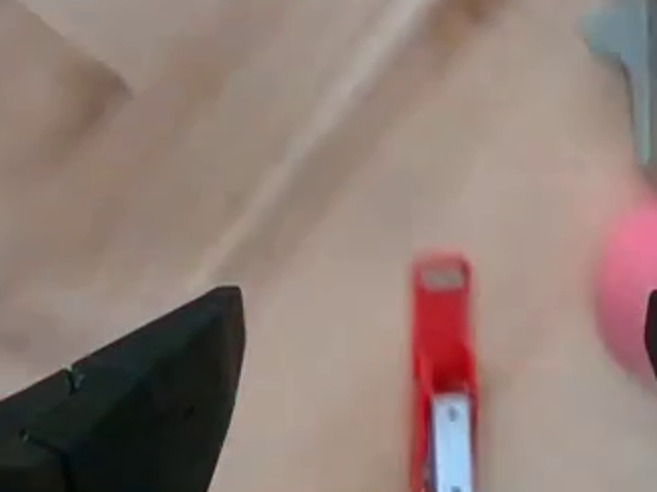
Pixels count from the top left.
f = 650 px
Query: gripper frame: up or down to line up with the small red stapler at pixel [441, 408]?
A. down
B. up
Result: A
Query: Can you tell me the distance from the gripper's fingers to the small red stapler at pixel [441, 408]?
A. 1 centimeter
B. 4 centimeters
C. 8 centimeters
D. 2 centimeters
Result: C
